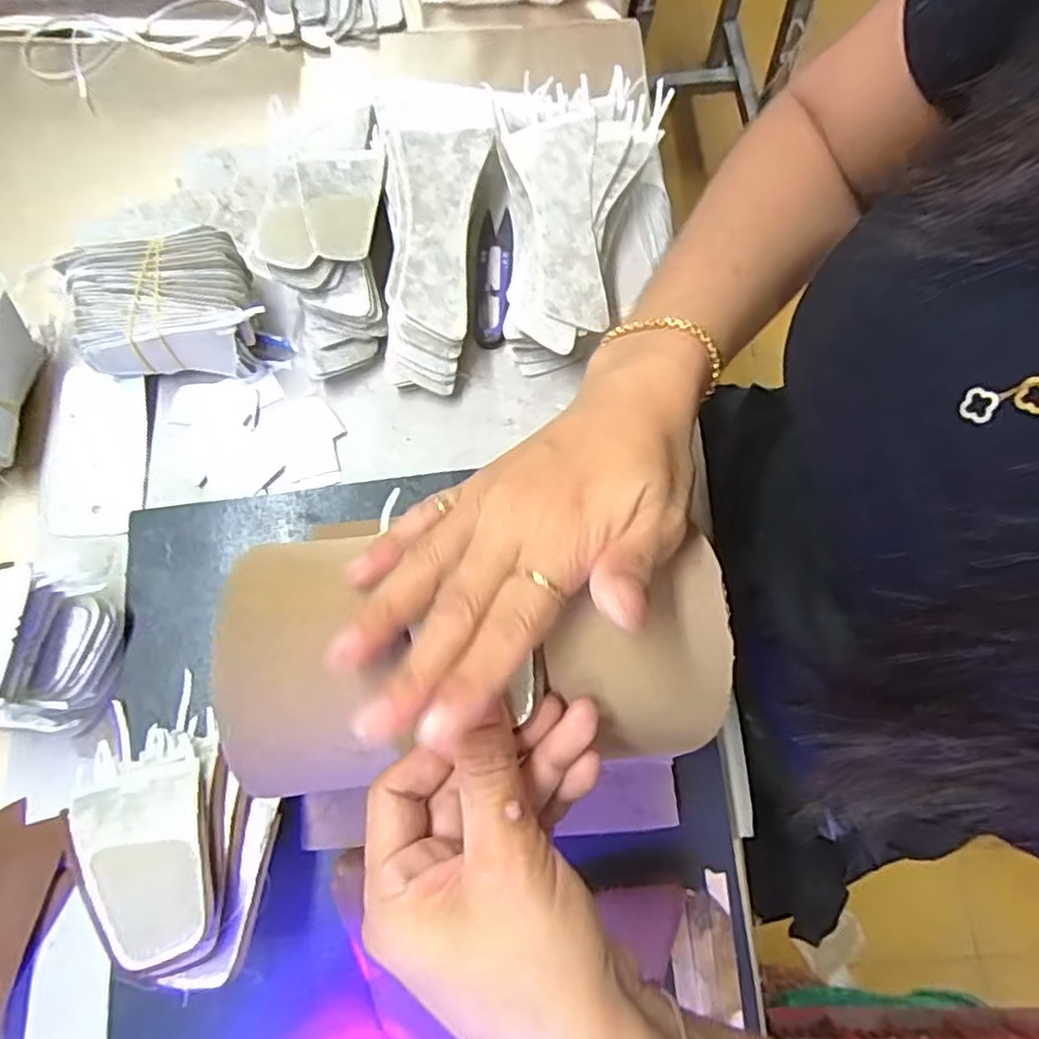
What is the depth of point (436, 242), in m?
0.40
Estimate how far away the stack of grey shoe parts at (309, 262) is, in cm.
41.3
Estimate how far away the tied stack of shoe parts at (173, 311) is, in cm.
40.0
